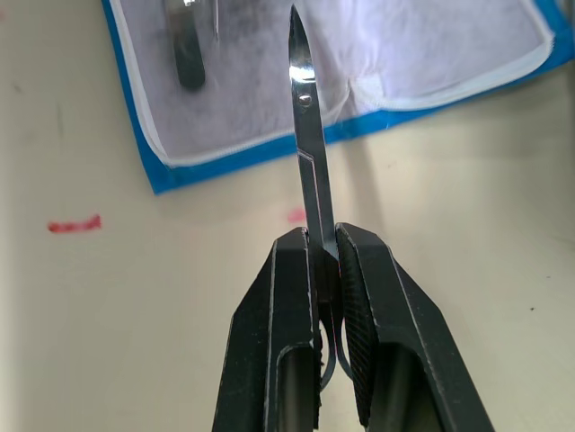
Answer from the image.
the point at (x=174, y=99) range from camera:
13.7 cm
the point at (x=220, y=131) distance to camera:
13.5 cm
depth at the point at (x=456, y=27):
14.4 cm
depth of the point at (x=116, y=30):
13.9 cm
depth at the point at (x=381, y=199):
14.3 cm
estimated depth of the point at (x=481, y=157):
14.7 cm
3D distance between the point at (x=220, y=131) and the point at (x=481, y=157):
10.8 cm
